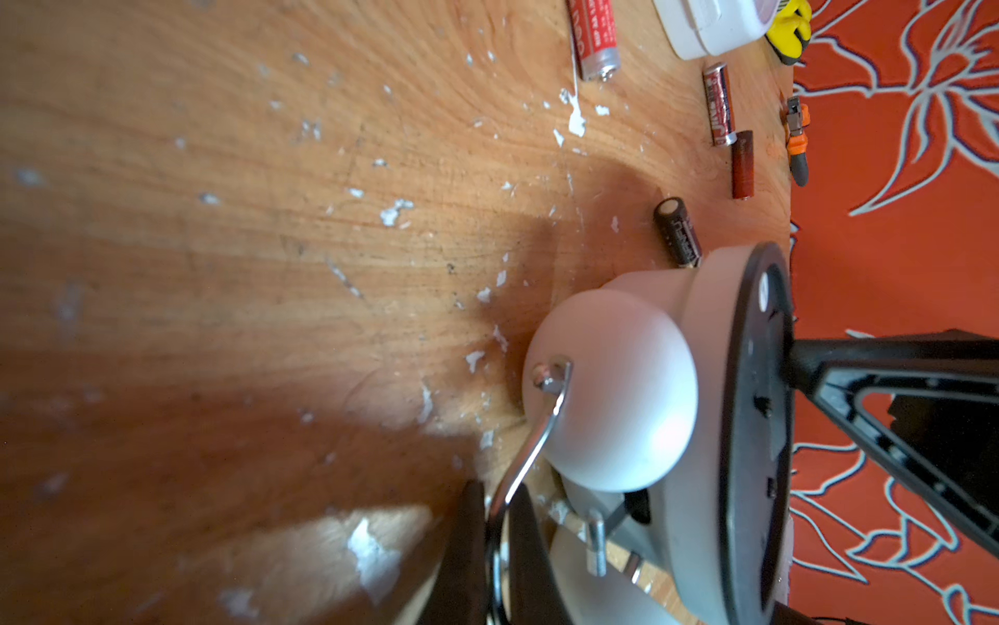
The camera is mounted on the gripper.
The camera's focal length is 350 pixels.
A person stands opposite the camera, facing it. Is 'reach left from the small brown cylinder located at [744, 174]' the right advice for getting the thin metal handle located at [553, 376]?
no
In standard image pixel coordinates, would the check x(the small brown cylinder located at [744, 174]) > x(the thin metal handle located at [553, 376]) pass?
yes
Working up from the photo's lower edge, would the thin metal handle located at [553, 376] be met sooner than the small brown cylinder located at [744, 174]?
yes
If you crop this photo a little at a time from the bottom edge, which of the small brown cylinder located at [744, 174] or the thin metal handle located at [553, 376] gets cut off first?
the thin metal handle
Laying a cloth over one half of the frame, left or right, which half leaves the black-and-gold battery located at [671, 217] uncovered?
left
